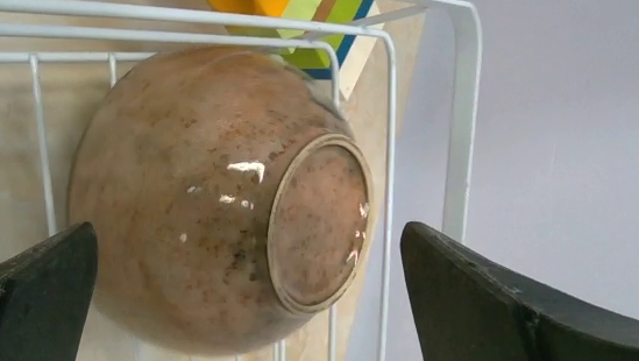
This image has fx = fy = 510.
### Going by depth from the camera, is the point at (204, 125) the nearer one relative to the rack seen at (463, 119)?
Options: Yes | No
Yes

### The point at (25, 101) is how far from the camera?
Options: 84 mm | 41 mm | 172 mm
172 mm

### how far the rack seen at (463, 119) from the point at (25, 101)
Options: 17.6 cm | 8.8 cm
17.6 cm

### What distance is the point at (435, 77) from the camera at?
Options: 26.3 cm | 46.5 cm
46.5 cm

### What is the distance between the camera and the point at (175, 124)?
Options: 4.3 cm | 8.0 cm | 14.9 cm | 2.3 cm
14.9 cm

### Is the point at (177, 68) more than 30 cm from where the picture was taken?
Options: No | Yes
No

